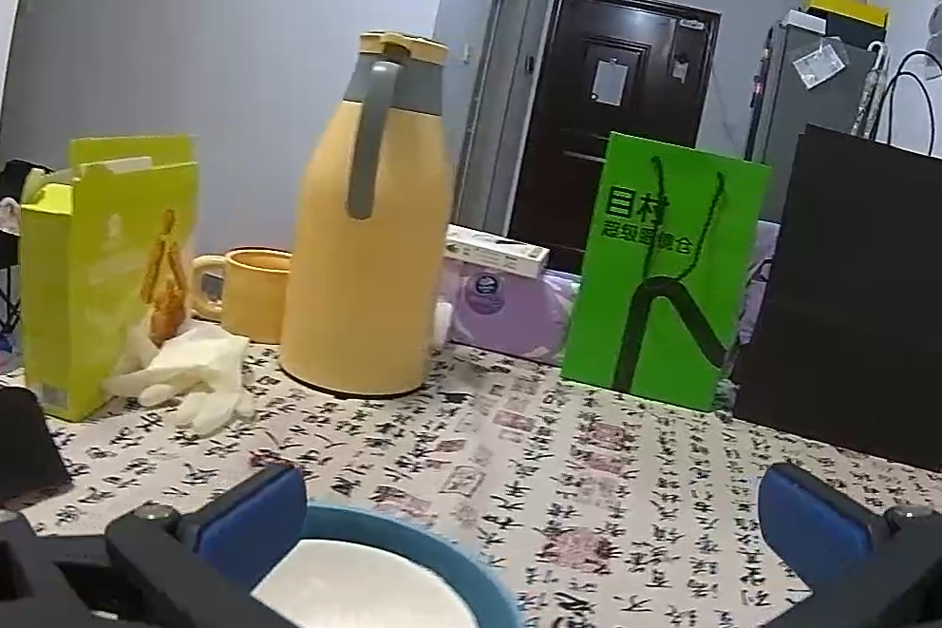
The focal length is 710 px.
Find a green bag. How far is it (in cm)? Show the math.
Pixel: (677, 213)
Edges: (585, 255), (744, 290)
Span in the image = √((744 - 585)² + (290 - 255)²) = 163 px
Actual span ≈ 17.6 cm
Distance = focal length × actual span / span in the image = 710 × 17.6 / 163 = 76.7 cm
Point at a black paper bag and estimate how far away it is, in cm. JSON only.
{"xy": [867, 345], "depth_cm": 69.7}
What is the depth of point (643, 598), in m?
0.40
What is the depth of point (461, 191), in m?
4.06
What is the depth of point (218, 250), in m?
3.13
